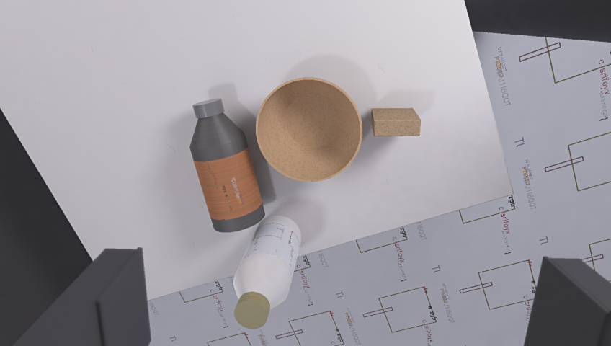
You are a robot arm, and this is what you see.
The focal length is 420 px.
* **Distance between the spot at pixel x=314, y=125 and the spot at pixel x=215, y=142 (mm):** 108
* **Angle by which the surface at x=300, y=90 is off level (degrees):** 58
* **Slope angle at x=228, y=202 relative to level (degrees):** 8
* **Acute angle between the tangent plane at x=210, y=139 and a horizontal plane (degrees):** 32
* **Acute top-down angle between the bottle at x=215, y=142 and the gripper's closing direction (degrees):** 77
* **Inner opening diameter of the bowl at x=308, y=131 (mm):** 99
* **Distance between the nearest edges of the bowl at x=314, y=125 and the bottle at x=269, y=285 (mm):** 68
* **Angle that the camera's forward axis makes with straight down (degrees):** 21
